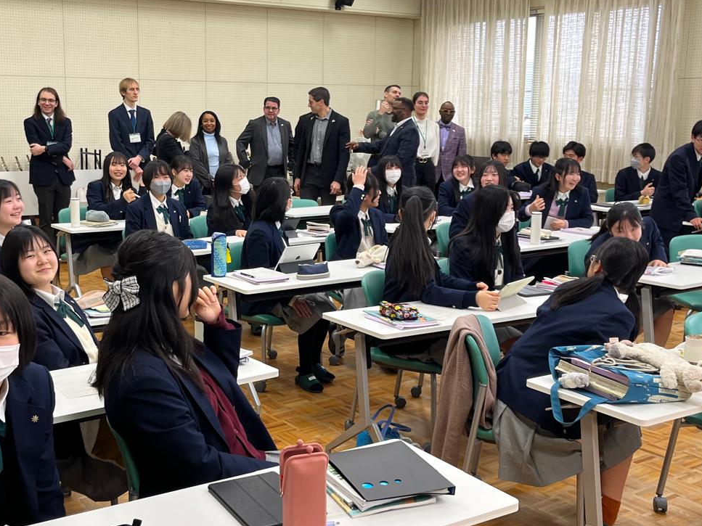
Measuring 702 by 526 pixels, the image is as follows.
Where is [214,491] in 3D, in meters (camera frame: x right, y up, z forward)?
(-0.34, -0.57, 2.07)

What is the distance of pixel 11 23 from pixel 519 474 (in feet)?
26.2

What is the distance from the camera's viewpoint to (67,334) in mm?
3173

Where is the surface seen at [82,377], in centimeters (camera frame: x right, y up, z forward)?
(-95, -41, 290)

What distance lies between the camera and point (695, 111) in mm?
9619

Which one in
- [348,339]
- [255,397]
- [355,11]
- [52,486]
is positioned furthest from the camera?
[355,11]

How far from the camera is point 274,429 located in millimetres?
4487

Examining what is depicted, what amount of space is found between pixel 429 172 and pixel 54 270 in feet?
22.1

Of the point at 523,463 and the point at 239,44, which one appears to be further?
the point at 239,44

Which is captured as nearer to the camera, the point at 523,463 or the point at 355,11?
the point at 523,463

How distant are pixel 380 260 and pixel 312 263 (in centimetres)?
48

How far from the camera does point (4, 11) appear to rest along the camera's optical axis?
8853mm

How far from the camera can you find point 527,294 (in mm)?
4504

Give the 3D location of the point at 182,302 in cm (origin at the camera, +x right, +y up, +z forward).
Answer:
(-47, -11, 231)

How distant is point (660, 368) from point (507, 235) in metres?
1.95

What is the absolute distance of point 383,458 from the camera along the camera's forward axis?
2233 millimetres

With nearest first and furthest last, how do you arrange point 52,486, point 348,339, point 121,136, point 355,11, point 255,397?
point 52,486 → point 255,397 → point 348,339 → point 121,136 → point 355,11

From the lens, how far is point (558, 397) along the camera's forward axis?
2.92 meters

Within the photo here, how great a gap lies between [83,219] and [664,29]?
675cm

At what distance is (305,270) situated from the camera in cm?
475

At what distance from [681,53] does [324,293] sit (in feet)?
21.4

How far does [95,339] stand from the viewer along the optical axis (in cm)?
340
